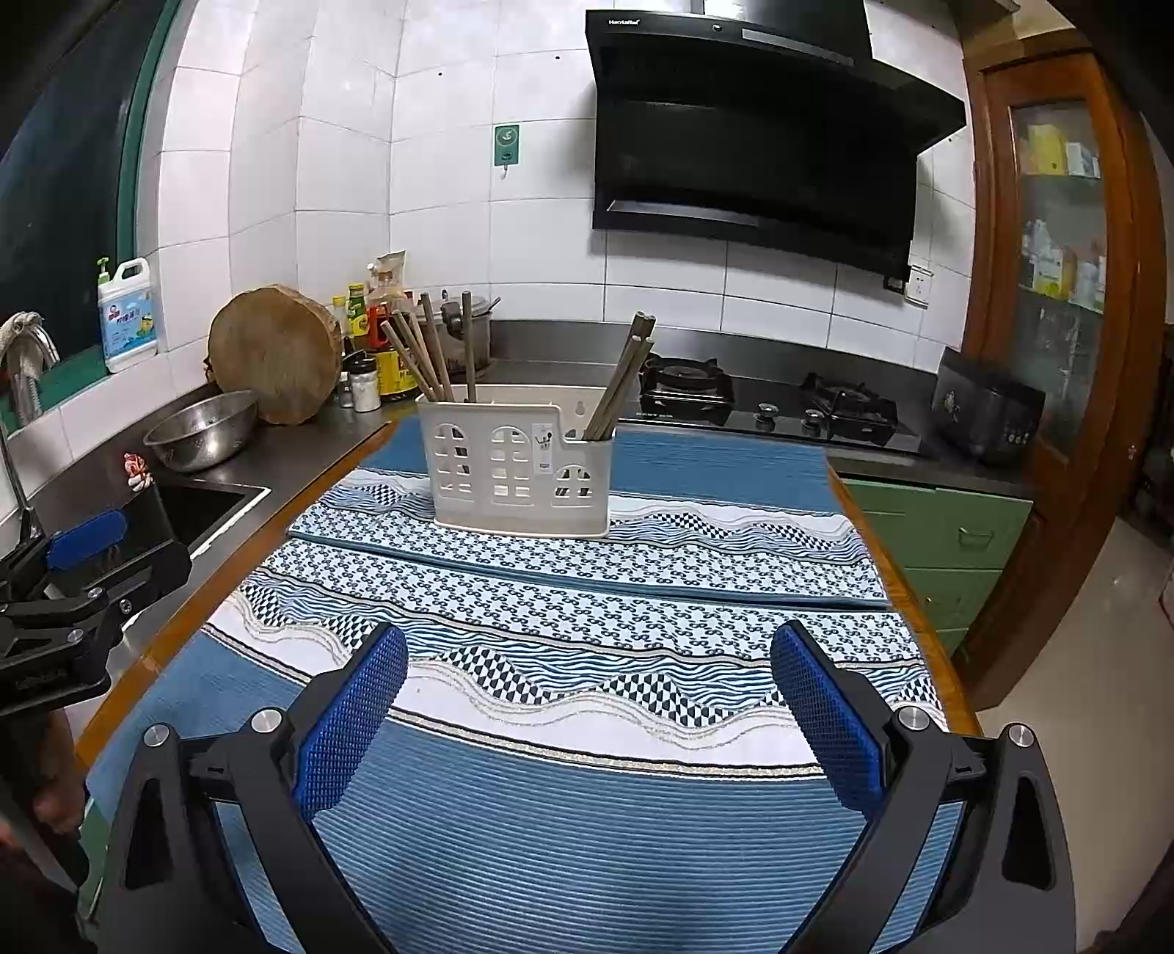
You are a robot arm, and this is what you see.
> Let's figure out how wide the white utensil holder is. Measure in meters. Roughly is fine.
Approx. 0.19 m.
> Tell me how far into the scene the white utensil holder sits, measured from the camera. Measure in meters. Roughly is fine.
Approx. 0.43 m.
